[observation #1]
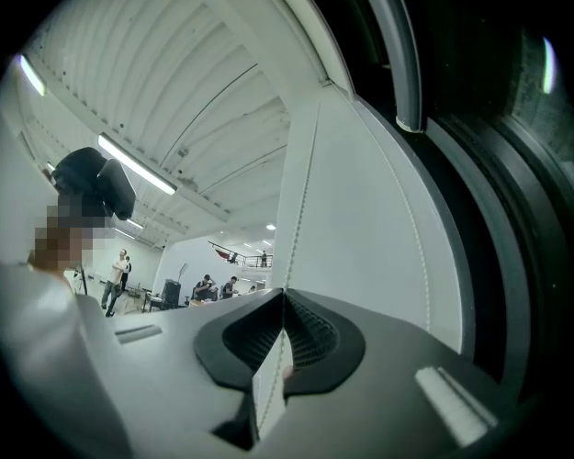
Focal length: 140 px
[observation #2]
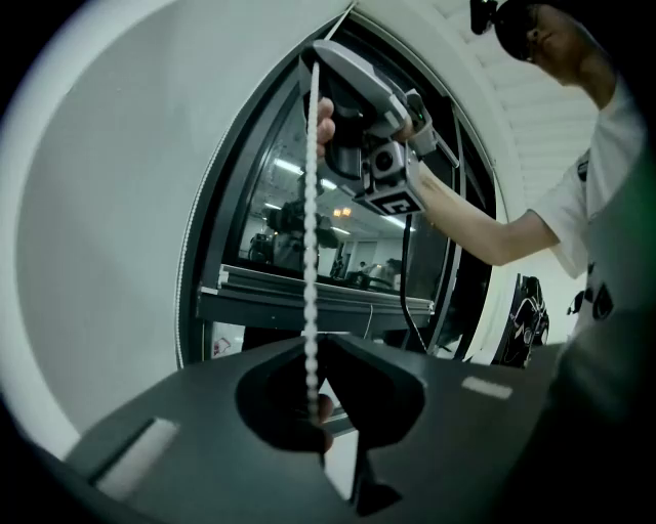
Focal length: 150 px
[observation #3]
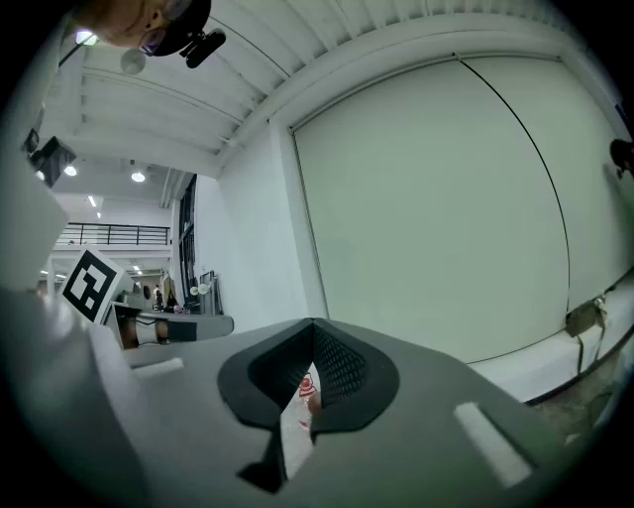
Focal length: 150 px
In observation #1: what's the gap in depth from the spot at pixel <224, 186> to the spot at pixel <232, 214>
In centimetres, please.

Around 52 centimetres.

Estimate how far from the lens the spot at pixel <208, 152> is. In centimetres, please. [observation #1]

Around 118 centimetres.

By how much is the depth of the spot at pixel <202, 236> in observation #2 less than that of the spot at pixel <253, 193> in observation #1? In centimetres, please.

149 centimetres.

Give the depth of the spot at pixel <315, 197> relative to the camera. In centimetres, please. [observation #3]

Around 102 centimetres.

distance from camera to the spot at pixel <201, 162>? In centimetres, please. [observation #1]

Around 129 centimetres.

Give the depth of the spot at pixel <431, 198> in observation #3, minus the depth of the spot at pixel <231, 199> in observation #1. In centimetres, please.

-123 centimetres.

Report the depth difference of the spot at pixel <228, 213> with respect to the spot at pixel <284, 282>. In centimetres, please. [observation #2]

Around -6 centimetres.

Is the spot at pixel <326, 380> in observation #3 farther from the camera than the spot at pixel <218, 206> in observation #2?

No.

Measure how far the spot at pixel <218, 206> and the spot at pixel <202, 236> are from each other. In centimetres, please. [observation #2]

Around 6 centimetres.

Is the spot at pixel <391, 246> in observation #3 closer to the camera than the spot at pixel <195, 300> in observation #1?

Yes.

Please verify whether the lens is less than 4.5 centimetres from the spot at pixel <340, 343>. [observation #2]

No.

